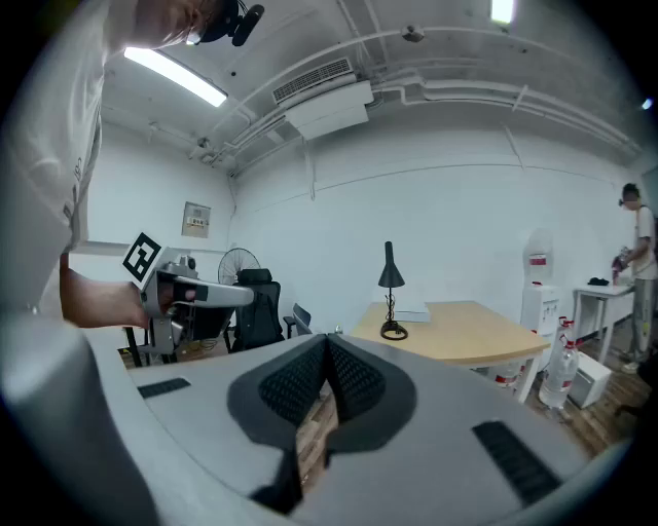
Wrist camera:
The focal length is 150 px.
Q1. Tell me the distance between the camera and the spot at pixel (x=458, y=278). Measure in m. Answer in JSON.
A1. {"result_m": 1.24}

Q2. am i right that the spot at pixel (x=221, y=207) is further from camera than the spot at pixel (x=302, y=231)
Answer in JSON.
A2. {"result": true}

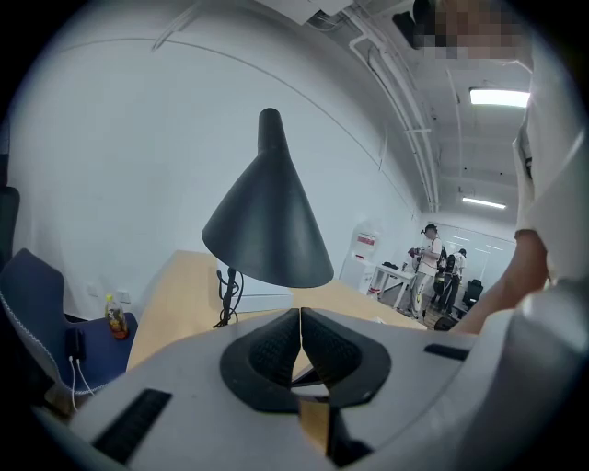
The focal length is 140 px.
Q3. Tell me the distance between the camera and the spot at pixel (x=195, y=225). Measure in m. Answer in JSON.
A3. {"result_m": 0.73}

Q4. am i right that the spot at pixel (x=401, y=206) is further from camera than the spot at pixel (x=354, y=225)
Answer in JSON.
A4. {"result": true}

